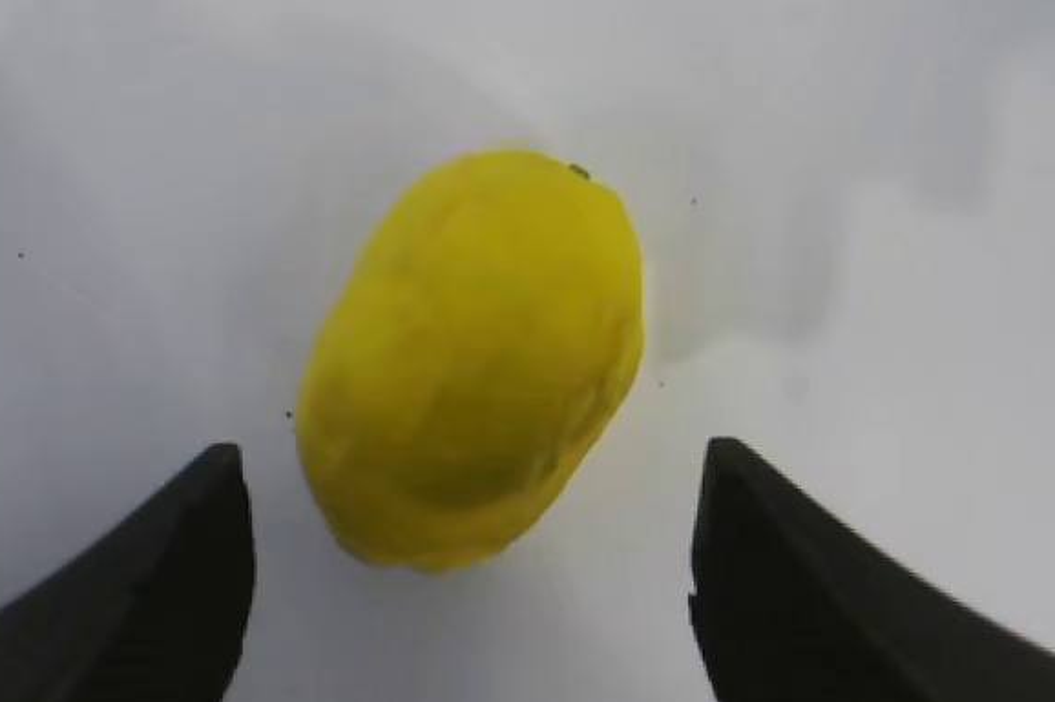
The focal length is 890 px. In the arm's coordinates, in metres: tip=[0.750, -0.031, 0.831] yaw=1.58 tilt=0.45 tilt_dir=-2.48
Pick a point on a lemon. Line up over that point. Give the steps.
Lemon: pixel (473, 358)
Spot straight below the gripper: (476, 491)
Gap right in the picture ~ 0.000 m
Gap up in the picture ~ 0.020 m
Picture right, in the arm's axes = (cos(yaw), sin(yaw)) = (cos(1.58), sin(1.58)) = (-0.009, 1.000)
Picture up, in the arm's axes = (-sin(yaw), cos(yaw)) = (-1.000, -0.009)
Move = gap right * picture right + gap up * picture up = 0.000 * (-0.009, 1.000) + 0.020 * (-1.000, -0.009) = (-0.020, 0.000) m
Goal = tip + move = (0.750, -0.031) + (-0.020, 0.000) = (0.730, -0.031) m
Distance to move = sqrt((-0.020)**2 + 0.000**2) = 0.02000 m
Already lined up (within 0.02 m)? 0.02000 >= 0.02, so no
